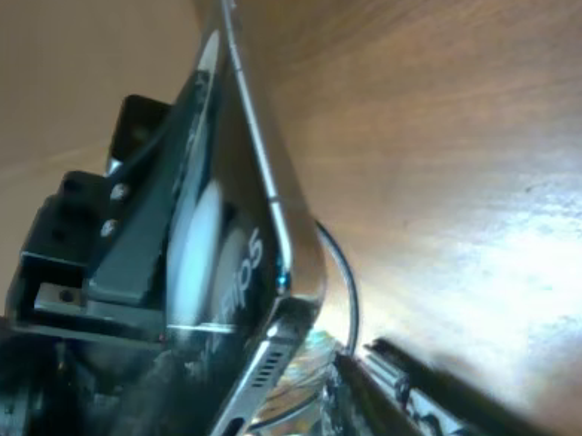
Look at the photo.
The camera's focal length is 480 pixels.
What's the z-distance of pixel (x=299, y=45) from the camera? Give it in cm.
49.1

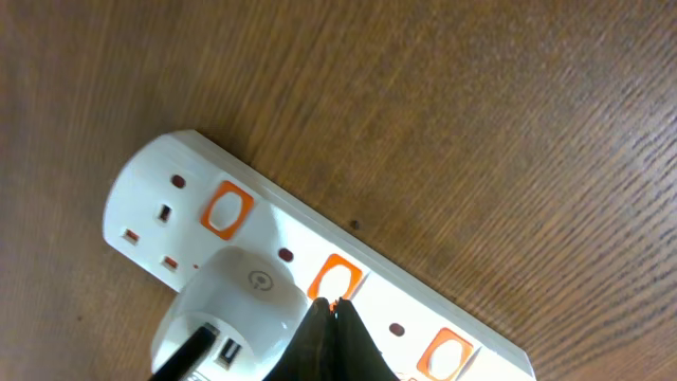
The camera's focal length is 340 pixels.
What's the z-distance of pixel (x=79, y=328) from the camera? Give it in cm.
23.3

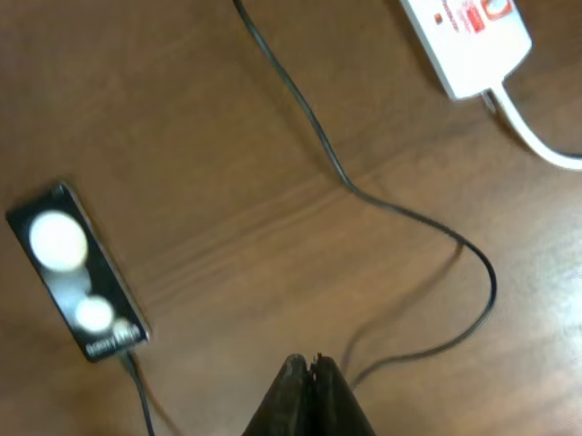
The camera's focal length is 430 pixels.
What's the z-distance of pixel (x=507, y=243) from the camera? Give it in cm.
35.0

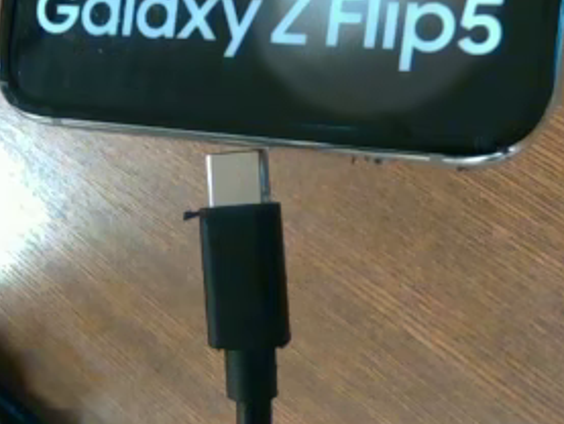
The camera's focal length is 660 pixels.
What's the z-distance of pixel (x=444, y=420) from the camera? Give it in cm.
28.5

